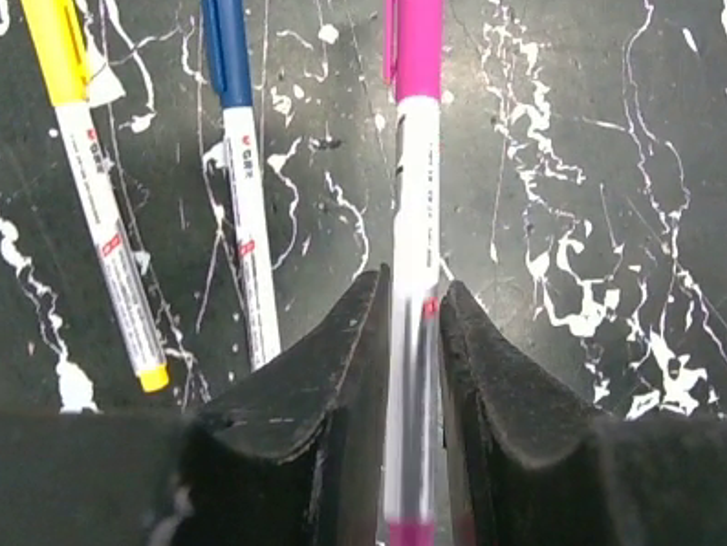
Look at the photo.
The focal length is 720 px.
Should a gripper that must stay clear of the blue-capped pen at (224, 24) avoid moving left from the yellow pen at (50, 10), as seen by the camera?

no

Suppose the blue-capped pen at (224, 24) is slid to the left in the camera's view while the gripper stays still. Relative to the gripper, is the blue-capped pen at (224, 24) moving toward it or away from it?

away from it

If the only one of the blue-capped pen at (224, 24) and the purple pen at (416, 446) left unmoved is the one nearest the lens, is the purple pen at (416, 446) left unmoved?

yes

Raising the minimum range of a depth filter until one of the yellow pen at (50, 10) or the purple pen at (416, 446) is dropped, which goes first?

the purple pen

